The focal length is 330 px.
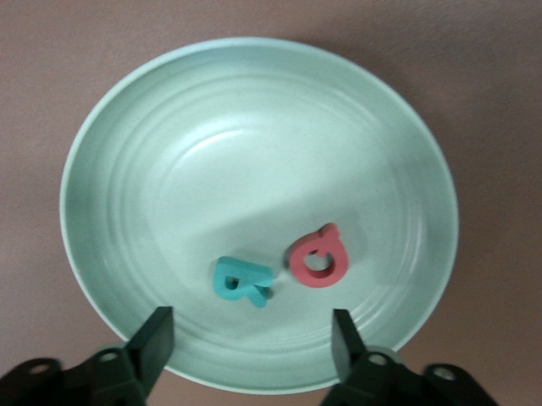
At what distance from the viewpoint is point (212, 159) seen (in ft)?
0.579

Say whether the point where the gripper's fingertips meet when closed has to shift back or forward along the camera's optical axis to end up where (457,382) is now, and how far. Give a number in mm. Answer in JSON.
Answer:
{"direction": "back", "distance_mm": 67}

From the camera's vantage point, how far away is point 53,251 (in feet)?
0.679

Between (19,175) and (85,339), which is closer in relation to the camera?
(19,175)

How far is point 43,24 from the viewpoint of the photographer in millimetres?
159

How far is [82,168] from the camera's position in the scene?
16.3cm

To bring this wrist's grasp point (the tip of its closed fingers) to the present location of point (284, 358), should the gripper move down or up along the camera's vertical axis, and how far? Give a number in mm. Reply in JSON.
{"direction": "down", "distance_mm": 36}

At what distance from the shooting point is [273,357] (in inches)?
8.37

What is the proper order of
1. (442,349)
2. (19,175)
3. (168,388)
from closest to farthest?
(19,175) → (442,349) → (168,388)

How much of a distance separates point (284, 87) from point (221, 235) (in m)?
0.090

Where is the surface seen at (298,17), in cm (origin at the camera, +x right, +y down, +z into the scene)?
(1.2, -8.8, 15.2)

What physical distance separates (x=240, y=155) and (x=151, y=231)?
72mm

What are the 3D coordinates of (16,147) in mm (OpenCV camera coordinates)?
(-144, -33, 183)

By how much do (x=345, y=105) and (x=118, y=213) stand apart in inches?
5.41

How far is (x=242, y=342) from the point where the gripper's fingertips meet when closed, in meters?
0.060

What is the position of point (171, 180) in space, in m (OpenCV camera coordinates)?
(-0.057, -0.014, 0.182)

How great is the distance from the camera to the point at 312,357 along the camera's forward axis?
0.206 metres

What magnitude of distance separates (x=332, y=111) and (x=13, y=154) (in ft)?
0.585

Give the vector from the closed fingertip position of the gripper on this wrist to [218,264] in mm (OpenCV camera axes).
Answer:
(-21, -29, 26)

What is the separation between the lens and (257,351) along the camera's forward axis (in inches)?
8.48

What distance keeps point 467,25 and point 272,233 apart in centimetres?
13.9

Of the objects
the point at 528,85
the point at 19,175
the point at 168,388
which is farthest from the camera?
the point at 168,388

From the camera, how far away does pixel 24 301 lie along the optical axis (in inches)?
8.78

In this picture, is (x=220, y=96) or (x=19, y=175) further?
(x=19, y=175)

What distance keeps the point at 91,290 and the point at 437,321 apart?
0.697 ft

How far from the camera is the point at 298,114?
0.164 meters

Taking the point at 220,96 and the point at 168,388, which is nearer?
the point at 220,96
